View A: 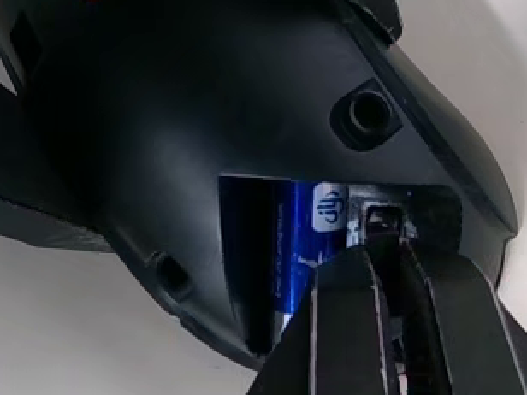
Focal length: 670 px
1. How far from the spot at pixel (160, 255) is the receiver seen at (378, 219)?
roughly 3.6 centimeters
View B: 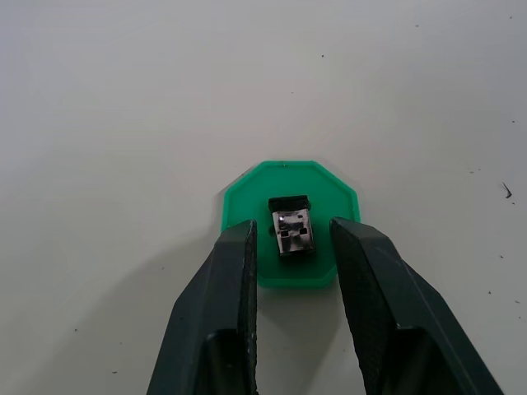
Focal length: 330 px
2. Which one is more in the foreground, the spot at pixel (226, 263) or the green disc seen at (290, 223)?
That would be the spot at pixel (226, 263).
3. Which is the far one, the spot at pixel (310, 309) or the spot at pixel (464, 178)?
I'd go with the spot at pixel (464, 178).
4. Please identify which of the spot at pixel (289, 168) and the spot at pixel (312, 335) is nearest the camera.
The spot at pixel (312, 335) is closer to the camera.
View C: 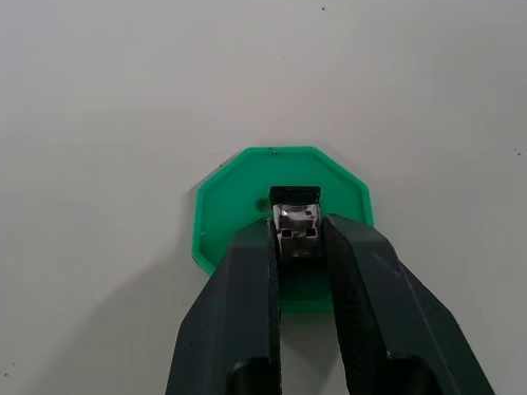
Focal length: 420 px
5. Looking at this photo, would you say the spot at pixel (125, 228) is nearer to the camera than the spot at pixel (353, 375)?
no
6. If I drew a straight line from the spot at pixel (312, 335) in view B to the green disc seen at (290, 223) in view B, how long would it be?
It comes to 3.4 centimeters.
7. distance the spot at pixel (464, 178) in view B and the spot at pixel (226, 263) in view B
That's roughly 10.1 centimeters.
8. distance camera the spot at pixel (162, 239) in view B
11.1 centimeters, roughly.
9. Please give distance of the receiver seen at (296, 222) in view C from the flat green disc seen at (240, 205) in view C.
Around 1.9 centimeters, point to point.
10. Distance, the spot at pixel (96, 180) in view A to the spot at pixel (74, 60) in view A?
That's roughly 1.9 centimeters.
